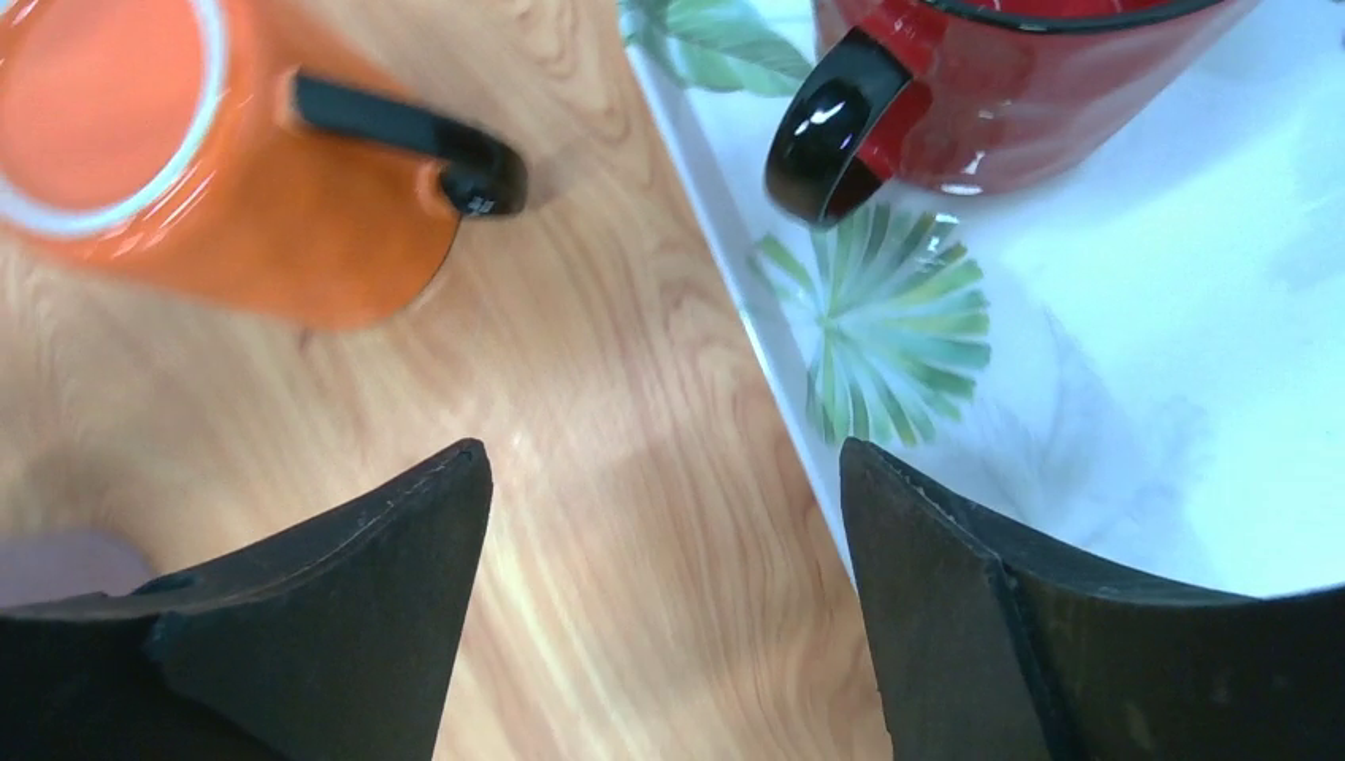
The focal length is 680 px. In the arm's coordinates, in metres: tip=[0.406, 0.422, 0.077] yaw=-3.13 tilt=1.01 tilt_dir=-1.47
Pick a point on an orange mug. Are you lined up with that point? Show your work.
Orange mug: pixel (240, 176)
Going straight down, the gripper lands at: (675, 460)
Error right in the picture ≈ -0.084 m
Error up in the picture ≈ 0.061 m
Picture right, in the arm's axes = (cos(yaw), sin(yaw)) = (cos(-3.13), sin(-3.13)) = (-1.000, -0.012)
Picture up, in the arm's axes = (-sin(yaw), cos(yaw)) = (0.012, -1.000)
Move = error right * picture right + error up * picture up = -0.084 * (-1.000, -0.012) + 0.061 * (0.012, -1.000) = (0.085, -0.060) m
Target = tip + move = (0.406, 0.422) + (0.085, -0.060) = (0.491, 0.362) m
Distance to move = sqrt(0.085^2 + (-0.060)^2) = 0.104 m
Lined up (within 0.02 m)? 0.104 >= 0.02, so no
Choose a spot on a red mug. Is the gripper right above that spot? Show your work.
Red mug: pixel (1015, 81)
Going straight down, the gripper lands at: (675, 460)
Error right in the picture ≈ 0.074 m
Error up in the picture ≈ 0.066 m
Picture right, in the arm's axes = (cos(yaw), sin(yaw)) = (cos(-3.13), sin(-3.13)) = (-1.000, -0.012)
Picture up, in the arm's axes = (-sin(yaw), cos(yaw)) = (0.012, -1.000)
Move = error right * picture right + error up * picture up = 0.074 * (-1.000, -0.012) + 0.066 * (0.012, -1.000) = (-0.073, -0.067) m
Target = tip + move = (0.406, 0.422) + (-0.073, -0.067) = (0.333, 0.355) m
Distance to move = sqrt((-0.073)^2 + (-0.067)^2) = 0.099 m
Lined up (within 0.02 m)? 0.099 >= 0.02, so no
